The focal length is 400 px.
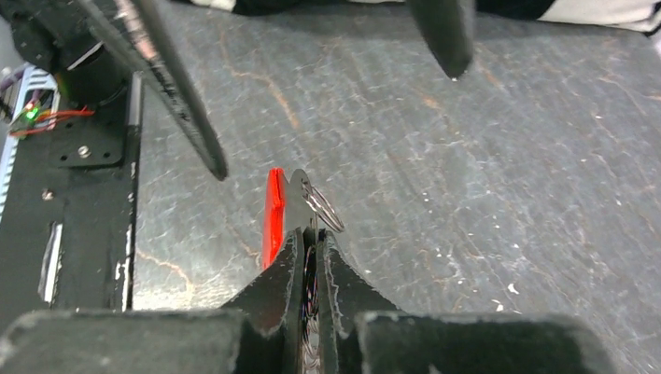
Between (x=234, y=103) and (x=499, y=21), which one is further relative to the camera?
(x=499, y=21)

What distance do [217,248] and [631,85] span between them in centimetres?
57.4

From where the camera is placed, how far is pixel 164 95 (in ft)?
0.352

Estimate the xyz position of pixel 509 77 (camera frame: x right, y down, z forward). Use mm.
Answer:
(231, -141, 531)

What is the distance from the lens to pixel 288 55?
50.1 centimetres

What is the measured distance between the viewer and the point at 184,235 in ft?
1.228

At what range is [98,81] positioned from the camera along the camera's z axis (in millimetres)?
393

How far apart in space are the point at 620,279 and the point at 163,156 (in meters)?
0.480

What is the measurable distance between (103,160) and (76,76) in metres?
0.082

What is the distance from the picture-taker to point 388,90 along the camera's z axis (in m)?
0.493

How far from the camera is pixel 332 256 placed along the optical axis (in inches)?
4.44

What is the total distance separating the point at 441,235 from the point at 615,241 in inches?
7.54

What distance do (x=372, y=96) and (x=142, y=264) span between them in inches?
12.25

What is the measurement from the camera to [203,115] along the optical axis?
4.57 inches

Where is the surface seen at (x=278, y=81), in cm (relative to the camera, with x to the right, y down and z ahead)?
(-6.2, -12.5, 47.9)

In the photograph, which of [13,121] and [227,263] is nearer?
[227,263]

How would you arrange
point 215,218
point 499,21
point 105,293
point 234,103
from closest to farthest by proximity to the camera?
point 105,293 → point 215,218 → point 234,103 → point 499,21

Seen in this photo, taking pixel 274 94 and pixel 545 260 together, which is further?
pixel 274 94

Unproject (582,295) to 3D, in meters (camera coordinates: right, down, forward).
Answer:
(0.245, 0.106, 0.398)

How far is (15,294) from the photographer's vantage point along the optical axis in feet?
1.072

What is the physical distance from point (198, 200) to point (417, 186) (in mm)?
227

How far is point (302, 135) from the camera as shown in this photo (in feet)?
1.462

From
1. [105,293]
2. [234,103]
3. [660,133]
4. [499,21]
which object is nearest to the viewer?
[105,293]
